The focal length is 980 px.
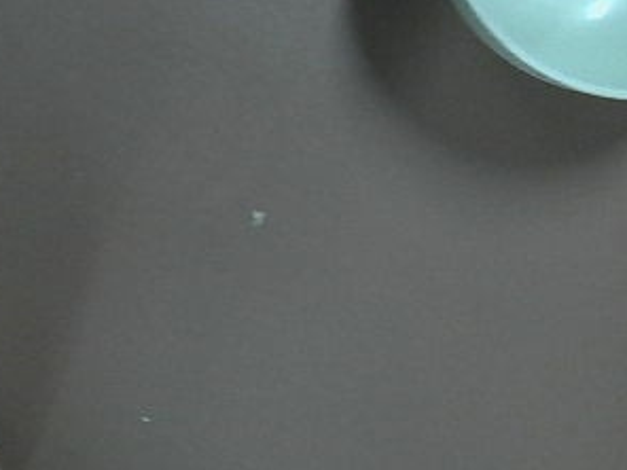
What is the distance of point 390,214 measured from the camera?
0.366 metres

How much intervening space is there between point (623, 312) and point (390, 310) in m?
0.089

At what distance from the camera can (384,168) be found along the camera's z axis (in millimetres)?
365

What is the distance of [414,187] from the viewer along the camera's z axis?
0.367m

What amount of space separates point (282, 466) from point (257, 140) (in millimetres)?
119

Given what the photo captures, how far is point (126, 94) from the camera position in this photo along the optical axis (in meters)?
0.348

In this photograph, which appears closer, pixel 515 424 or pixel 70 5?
pixel 70 5

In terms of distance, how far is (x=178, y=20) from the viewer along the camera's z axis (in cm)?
35.0

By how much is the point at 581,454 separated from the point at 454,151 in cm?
12.3

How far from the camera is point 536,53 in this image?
0.352 metres

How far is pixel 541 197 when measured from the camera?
37.5cm

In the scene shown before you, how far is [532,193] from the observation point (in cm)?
37.4

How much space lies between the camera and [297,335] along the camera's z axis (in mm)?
361

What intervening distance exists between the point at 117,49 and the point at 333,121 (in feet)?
0.273

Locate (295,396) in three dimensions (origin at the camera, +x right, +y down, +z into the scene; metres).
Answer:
(-0.007, 0.059, 0.362)

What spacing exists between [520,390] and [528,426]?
0.045 ft

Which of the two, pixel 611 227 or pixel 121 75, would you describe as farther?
pixel 611 227

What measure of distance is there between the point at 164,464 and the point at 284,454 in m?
0.044

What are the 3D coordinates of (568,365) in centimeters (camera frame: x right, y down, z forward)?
(9.5, 4.8, 37.9)

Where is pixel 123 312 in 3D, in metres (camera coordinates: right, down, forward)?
(-0.068, 0.028, 0.351)
